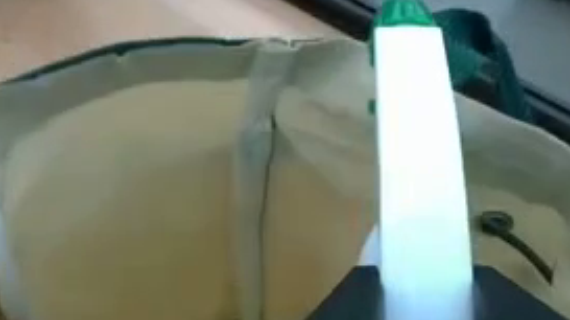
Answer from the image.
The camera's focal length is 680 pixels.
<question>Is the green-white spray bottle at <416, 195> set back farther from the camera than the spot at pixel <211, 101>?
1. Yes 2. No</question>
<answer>2. No</answer>
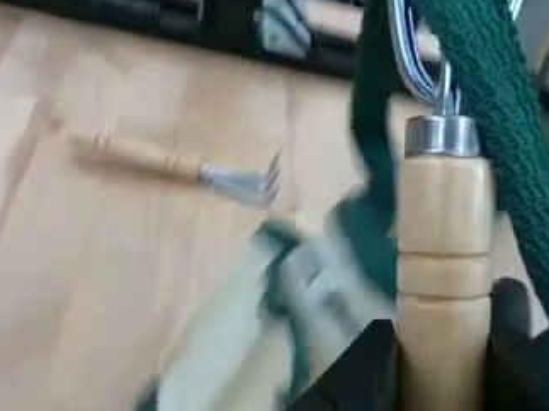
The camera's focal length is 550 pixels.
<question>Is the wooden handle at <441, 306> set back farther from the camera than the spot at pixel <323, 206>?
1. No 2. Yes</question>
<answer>1. No</answer>
